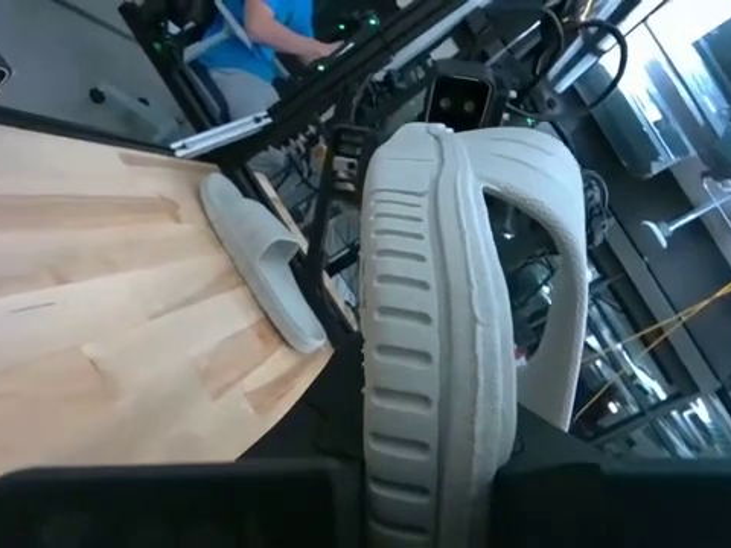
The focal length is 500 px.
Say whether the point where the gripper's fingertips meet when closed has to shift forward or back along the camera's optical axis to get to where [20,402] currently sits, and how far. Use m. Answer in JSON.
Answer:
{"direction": "forward", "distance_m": 0.162}

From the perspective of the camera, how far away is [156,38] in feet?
2.450

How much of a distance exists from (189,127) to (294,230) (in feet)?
0.781

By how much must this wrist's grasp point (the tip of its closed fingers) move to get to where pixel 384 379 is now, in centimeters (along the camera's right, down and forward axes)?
(-0.5, -0.3, -4.3)

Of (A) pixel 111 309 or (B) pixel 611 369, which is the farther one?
(B) pixel 611 369

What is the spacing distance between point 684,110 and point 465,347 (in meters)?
3.873

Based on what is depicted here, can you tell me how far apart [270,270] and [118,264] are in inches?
8.92

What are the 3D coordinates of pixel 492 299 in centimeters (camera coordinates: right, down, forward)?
(1.8, 0.4, 7.1)

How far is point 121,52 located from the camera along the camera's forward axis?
299.6 centimetres

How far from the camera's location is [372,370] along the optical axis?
0.221 ft

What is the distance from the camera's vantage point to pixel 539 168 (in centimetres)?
10.5

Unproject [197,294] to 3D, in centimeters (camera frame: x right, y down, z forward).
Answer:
(-17.0, 2.1, 49.6)

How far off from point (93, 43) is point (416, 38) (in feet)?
9.109

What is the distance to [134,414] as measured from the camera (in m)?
0.340

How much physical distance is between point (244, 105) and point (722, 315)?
3918 mm

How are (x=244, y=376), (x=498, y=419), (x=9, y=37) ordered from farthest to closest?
(x=9, y=37)
(x=244, y=376)
(x=498, y=419)

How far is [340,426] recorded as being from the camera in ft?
0.220

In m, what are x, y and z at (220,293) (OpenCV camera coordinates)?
(-0.159, 0.021, 0.539)

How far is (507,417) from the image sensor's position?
6.4 cm

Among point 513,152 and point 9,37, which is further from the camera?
point 9,37

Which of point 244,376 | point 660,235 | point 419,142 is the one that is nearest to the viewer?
point 419,142

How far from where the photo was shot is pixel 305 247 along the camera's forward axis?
83.8 centimetres

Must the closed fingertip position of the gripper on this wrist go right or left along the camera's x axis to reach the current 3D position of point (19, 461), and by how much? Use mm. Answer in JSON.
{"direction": "left", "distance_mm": 189}

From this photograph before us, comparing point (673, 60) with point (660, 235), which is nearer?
point (673, 60)

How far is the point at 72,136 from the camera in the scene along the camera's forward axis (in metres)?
0.451

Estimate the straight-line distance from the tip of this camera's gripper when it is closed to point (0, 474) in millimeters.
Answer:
247

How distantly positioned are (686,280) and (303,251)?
4.124m
